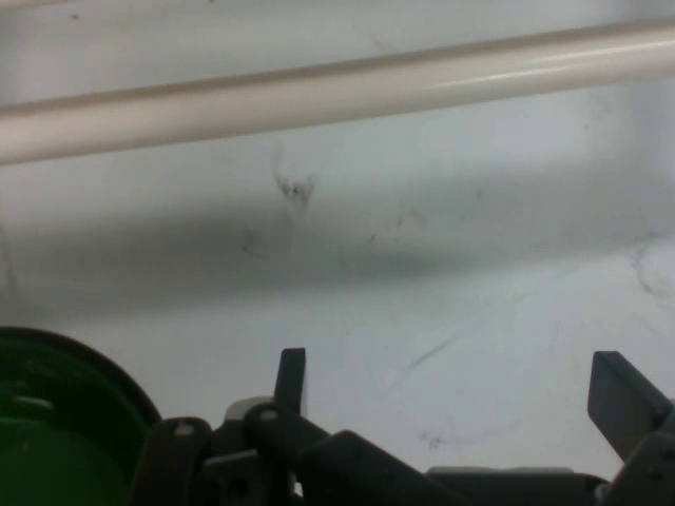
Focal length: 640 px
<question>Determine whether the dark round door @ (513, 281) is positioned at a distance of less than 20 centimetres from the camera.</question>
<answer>not visible</answer>
<question>what is distance of point (415, 246) to the camera
I need it in cm. A rough figure will do. Spell it out.</question>
<answer>thirty-two centimetres</answer>
<question>What's the range from the camera to the scuffed white table @ (423, 285)? I need it in cm. A rough figure will do. Spell it out.</question>
<answer>thirty-one centimetres</answer>
